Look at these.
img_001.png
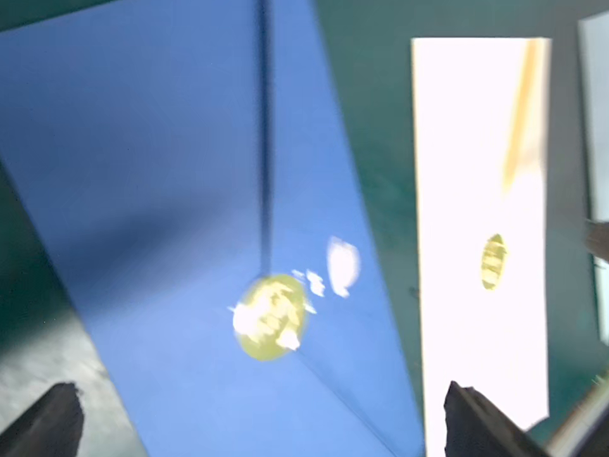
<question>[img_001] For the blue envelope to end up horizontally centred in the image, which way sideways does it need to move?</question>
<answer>Right</answer>
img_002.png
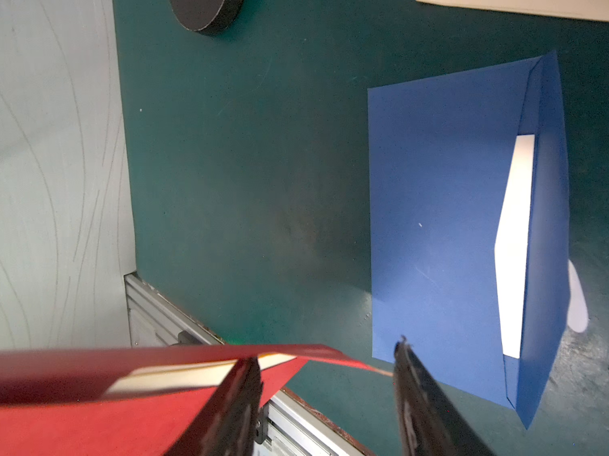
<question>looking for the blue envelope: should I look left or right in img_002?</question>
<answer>Right</answer>
